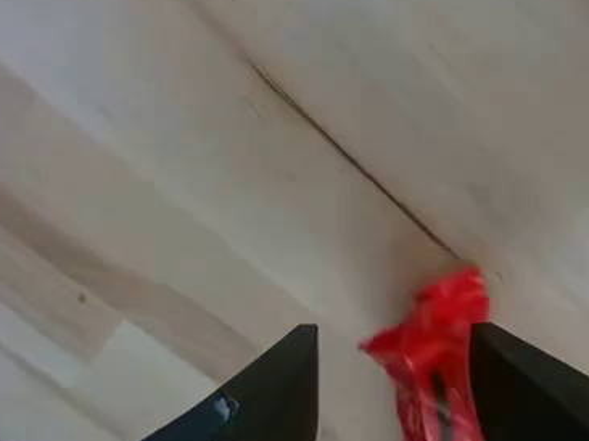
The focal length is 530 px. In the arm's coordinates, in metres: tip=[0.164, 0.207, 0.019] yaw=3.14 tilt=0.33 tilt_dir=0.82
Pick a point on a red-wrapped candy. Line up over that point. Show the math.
Red-wrapped candy: pixel (438, 398)
Where the gripper would land: (414, 319)
Gap right in the image ≈ 0.007 m
Gap up in the image ≈ -0.016 m
Image right, in the arm's axes = (cos(yaw), sin(yaw)) = (cos(3.14), sin(3.14)) = (-1.000, 0.002)
Image up, in the arm's axes = (-sin(yaw), cos(yaw)) = (-0.002, -1.000)
Move = gap right · image right + gap up · image up = 0.007 · (-1.000, 0.002) + (-0.016) · (-0.002, -1.000) = (-0.007, 0.016) m
Target = tip + move = (0.164, 0.207) + (-0.007, 0.016) = (0.157, 0.223) m
Distance to move = √((-0.007)² + 0.016²) = 0.017 m
Lined up already (within 0.02 m)? 0.017 < 0.02, so yes
